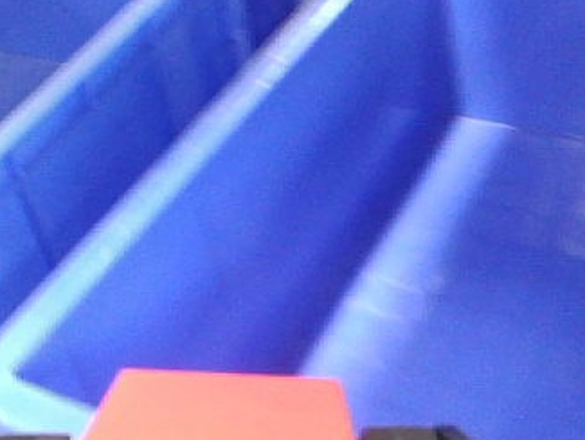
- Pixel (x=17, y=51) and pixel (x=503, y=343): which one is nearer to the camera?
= pixel (x=503, y=343)
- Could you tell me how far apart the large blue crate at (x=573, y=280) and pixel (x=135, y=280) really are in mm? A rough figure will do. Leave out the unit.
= 291
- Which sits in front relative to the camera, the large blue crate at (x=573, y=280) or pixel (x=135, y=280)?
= pixel (x=135, y=280)
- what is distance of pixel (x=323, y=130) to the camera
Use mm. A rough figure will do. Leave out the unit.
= 534
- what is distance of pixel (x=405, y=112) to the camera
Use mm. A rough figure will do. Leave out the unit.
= 649
